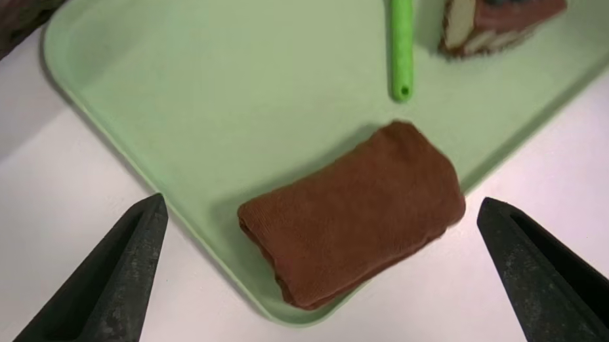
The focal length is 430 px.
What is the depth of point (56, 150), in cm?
28.1
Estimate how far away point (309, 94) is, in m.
0.296
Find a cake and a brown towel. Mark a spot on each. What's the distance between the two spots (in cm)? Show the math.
Cake: at (495, 14), depth ≈ 26.2 cm
Brown towel: at (343, 223), depth ≈ 24.9 cm
Offset across the image ≈ 16.2 cm
Depth offset = 26.2 - 24.9 = 1.3 cm
Straight-line distance = √(offset across the image² + depth offset²) = √(16.2² + 1.3²) = 16.3 cm
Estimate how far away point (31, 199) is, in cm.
28.2
